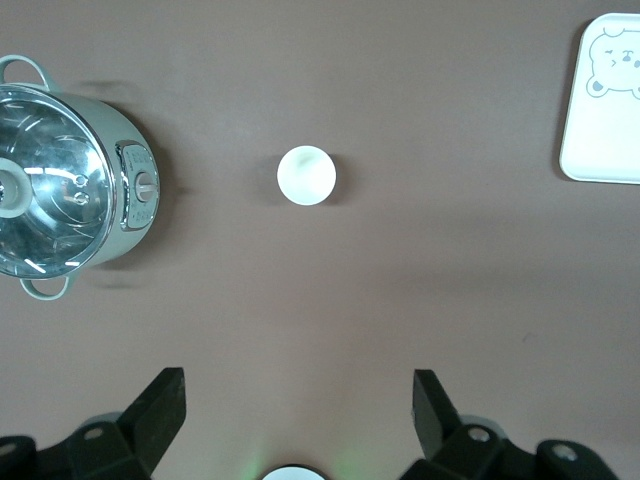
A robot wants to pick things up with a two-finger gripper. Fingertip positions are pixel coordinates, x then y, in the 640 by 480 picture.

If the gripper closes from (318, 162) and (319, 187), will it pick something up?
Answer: No

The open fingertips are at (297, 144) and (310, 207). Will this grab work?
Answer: Yes

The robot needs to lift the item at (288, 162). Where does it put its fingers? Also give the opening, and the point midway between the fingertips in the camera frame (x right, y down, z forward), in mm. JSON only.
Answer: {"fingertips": [[299, 143], [317, 206]], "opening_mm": 90, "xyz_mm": [-20, -95, 535]}

